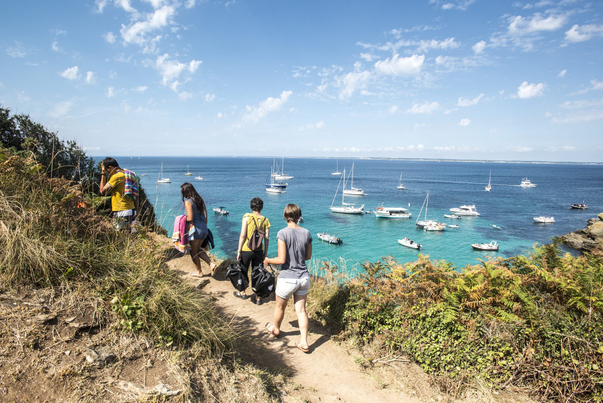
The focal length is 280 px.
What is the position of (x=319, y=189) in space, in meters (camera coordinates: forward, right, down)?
(77.81, 5.12, -3.50)

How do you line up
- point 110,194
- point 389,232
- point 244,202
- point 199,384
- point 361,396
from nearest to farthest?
point 199,384
point 361,396
point 110,194
point 389,232
point 244,202

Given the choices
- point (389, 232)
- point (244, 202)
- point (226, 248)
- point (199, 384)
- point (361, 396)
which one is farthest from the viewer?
point (244, 202)

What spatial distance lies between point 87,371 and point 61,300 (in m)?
0.80

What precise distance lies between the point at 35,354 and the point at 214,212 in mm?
39664

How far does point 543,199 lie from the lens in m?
68.5

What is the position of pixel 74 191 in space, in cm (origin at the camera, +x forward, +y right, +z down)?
(354, -292, -13)

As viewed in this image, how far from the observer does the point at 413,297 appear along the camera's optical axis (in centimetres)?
408

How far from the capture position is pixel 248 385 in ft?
9.57

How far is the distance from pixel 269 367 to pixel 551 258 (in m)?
4.68

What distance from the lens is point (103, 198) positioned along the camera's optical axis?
4102 mm

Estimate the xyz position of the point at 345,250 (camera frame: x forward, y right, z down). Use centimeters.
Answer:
(2867, 462, 506)

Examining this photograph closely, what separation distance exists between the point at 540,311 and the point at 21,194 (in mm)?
6297

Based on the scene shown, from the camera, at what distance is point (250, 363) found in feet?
10.9

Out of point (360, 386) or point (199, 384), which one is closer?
point (199, 384)

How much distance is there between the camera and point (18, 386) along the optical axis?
6.65 feet

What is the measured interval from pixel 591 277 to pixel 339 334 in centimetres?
347

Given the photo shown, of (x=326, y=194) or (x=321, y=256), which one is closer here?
(x=321, y=256)

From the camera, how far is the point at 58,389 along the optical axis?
2.14 m

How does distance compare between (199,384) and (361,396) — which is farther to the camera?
(361,396)

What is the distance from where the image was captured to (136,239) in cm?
388

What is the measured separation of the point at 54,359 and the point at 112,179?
3385 mm

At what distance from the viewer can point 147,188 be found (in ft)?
180
